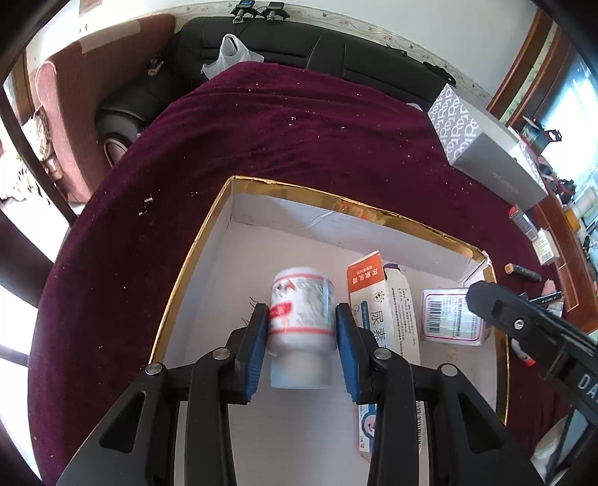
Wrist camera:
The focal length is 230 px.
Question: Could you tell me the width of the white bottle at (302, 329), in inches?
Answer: 1.2 in

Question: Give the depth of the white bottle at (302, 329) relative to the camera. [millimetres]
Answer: 94 mm

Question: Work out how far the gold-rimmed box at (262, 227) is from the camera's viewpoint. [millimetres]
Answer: 158 mm

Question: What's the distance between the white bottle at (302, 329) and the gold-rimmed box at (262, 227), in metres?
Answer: 0.086 m

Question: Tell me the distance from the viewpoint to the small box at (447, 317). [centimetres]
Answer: 12.0 cm

